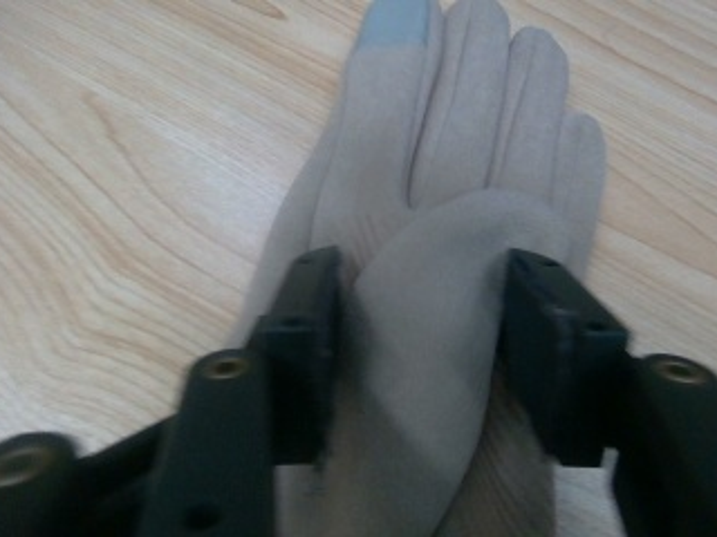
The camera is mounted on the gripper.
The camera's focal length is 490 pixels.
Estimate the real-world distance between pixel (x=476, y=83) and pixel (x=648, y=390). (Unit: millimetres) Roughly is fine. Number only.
90

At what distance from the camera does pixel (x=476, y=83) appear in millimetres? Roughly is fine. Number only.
125

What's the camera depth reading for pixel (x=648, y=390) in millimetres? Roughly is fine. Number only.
62

